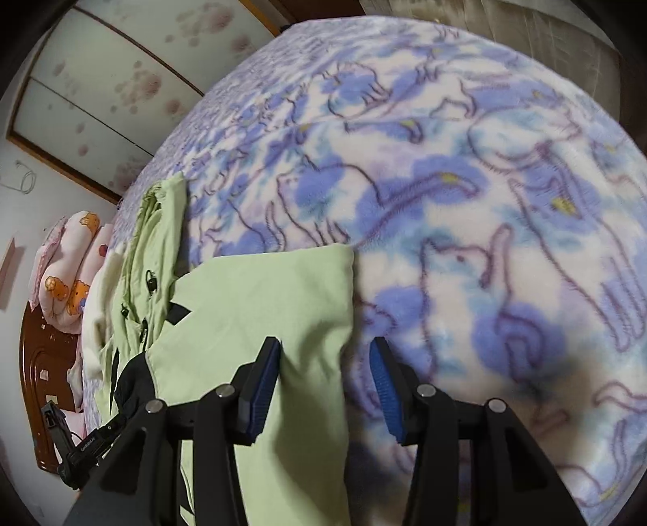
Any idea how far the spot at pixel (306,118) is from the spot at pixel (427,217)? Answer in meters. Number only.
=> 0.191
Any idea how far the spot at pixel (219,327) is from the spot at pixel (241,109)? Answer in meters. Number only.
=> 0.410
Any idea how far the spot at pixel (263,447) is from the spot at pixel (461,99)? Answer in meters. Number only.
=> 0.271
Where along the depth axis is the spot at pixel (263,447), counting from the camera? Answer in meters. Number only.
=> 0.109
